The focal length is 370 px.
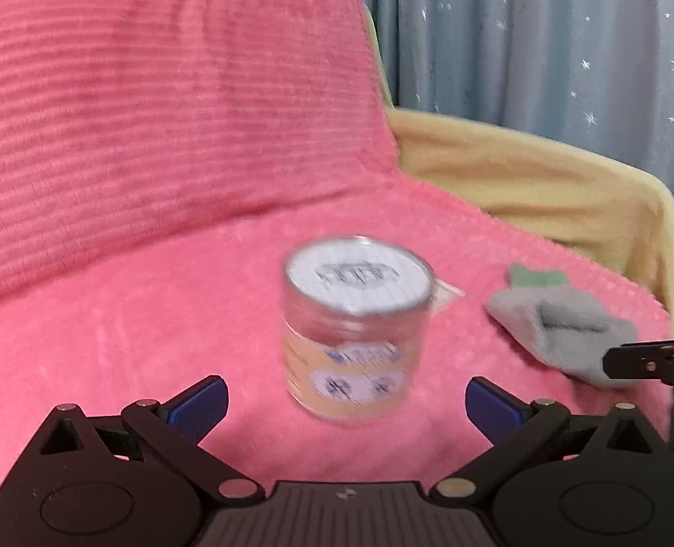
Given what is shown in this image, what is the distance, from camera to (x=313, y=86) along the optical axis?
572 mm

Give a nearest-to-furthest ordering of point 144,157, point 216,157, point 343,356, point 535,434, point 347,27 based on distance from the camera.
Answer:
point 535,434 → point 343,356 → point 144,157 → point 216,157 → point 347,27

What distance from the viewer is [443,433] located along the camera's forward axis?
0.762 ft

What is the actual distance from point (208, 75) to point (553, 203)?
625 millimetres

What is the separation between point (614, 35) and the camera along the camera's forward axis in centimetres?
51.5

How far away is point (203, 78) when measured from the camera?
418mm

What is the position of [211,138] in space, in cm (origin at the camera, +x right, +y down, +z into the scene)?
(-16.6, -18.0, 44.7)

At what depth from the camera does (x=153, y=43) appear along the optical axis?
347 mm

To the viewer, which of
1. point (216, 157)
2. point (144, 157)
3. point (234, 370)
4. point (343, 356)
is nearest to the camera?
point (343, 356)

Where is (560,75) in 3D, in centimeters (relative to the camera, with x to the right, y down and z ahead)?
(50.7, -46.8, 65.0)

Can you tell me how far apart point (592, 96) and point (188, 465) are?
93.0 centimetres

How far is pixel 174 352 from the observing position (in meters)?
0.275

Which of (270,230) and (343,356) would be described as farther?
(270,230)

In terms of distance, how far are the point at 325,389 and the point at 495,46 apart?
35.48 inches

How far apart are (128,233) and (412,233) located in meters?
0.386

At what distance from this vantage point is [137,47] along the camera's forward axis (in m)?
0.333

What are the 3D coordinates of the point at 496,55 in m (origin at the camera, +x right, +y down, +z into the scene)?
(0.383, -0.543, 0.733)

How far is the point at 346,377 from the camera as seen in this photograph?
0.208 m

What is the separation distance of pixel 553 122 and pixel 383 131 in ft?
1.339

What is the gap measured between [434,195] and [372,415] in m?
0.580

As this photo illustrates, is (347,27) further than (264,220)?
Yes

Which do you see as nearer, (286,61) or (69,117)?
(69,117)

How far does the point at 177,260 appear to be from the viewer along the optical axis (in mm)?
399
